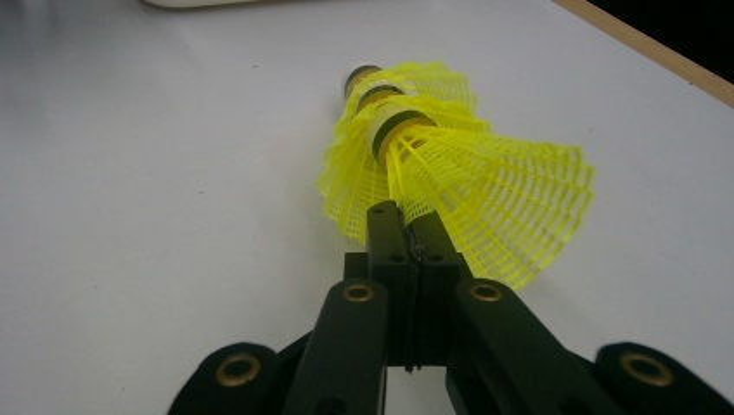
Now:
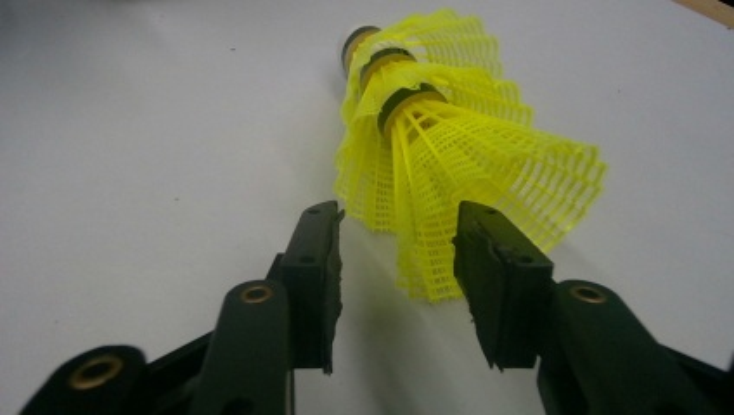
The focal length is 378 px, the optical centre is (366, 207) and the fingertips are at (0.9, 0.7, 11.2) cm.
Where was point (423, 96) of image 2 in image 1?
[414, 122]
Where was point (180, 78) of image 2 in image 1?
[207, 88]
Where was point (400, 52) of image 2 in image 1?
[397, 91]
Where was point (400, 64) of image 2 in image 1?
[396, 97]
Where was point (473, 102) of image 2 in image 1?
[458, 127]
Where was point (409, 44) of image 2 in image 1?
[405, 86]
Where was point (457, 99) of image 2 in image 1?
[444, 125]
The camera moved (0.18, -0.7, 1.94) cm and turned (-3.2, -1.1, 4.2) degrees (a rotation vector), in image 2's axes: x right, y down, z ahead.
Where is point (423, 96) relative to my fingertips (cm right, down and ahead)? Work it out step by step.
Same point in image 1: (414, 122)
Lens distortion: small
Without the rotation = (414, 122) rotated by (3.2, 1.1, -4.2) degrees = (415, 96)
Parallax in x = 415 - 423 = -8 px, too small to triangulate
Depth ≈ 9.7 cm
Right of the camera = (x - centre x) · depth / focal length = (423 - 366) · 9.7 / 378 = 1.5 cm
Down from the camera = (y - centre y) · depth / focal length = (96 - 207) · 9.7 / 378 = -2.8 cm
Offset = (right, down, depth) - fingertips = (1.5, -2.8, 9.7) - (0.9, 0.7, 11.2) = (0.6, -3.5, -1.5) cm
Would closing now pinch that exact spot? no
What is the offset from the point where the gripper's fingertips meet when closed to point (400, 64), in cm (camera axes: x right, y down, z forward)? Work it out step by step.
Same point in image 1: (396, 97)
Lens distortion: small
Without the rotation = (396, 97) rotated by (3.2, 1.1, -4.2) degrees = (395, 71)
Parallax in y = 71 - 64 = 7 px, too small to triangulate
Depth ≈ 10.9 cm
Right of the camera = (x - centre x) · depth / focal length = (400 - 366) · 10.9 / 378 = 1.0 cm
Down from the camera = (y - centre y) · depth / focal length = (64 - 207) · 10.9 / 378 = -4.1 cm
Offset = (right, down, depth) - fingertips = (1.0, -4.1, 10.9) - (0.9, 0.7, 11.2) = (0.1, -4.8, -0.3) cm
Would closing now pinch that exact spot? no
